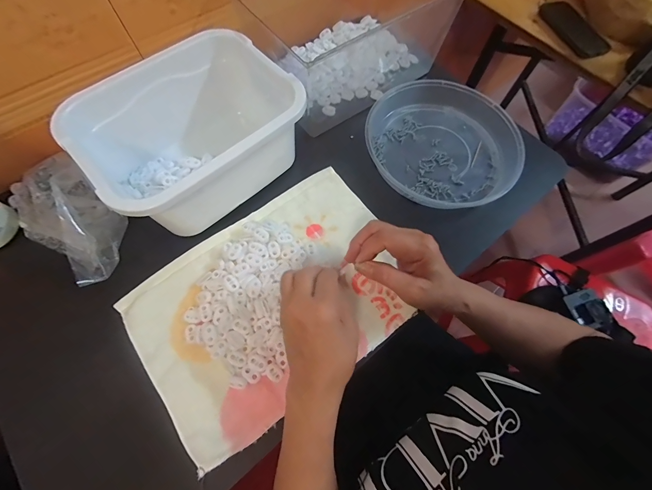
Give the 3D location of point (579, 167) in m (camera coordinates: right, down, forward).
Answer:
(1.195, -0.367, 1.359)

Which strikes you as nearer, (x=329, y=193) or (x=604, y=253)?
(x=329, y=193)

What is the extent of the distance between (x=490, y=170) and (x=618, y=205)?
1394 mm

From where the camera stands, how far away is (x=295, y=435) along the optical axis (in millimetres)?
277

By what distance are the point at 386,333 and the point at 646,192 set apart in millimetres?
1650

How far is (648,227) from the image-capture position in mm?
852

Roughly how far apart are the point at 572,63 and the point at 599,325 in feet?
1.795

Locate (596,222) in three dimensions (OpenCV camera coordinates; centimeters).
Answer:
(126.8, -10.8, 135.4)

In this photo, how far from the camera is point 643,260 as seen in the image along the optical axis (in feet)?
2.973

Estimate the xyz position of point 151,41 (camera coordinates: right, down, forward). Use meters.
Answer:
(-0.244, -0.286, 0.418)

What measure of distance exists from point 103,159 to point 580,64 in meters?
0.887

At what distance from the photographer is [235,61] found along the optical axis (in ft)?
1.337

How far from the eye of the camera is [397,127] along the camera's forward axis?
485 millimetres

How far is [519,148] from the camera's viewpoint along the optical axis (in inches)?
17.26

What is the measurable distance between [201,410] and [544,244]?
58.99 inches

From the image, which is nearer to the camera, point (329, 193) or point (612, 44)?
point (329, 193)

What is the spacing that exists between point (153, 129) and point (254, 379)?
0.369 meters

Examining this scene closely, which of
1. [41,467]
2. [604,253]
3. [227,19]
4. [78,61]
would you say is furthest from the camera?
[604,253]

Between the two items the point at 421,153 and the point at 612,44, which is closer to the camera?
the point at 421,153

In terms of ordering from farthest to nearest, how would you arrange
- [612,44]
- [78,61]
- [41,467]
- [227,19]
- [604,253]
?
[604,253] > [612,44] > [227,19] > [78,61] > [41,467]

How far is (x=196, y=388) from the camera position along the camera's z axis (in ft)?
1.123

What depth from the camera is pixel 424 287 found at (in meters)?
0.287

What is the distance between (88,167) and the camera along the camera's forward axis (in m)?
0.317
